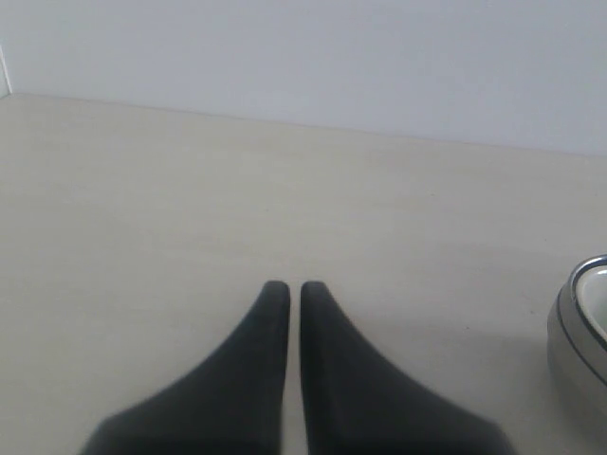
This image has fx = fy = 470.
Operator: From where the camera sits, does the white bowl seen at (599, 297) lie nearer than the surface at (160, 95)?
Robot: yes
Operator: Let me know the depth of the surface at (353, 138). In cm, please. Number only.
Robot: 65.7
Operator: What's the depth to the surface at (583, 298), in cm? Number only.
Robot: 29.7
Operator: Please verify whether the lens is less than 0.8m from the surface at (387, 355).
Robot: yes
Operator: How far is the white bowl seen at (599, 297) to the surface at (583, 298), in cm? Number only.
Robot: 3.9
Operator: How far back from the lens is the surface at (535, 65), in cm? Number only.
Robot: 60.4
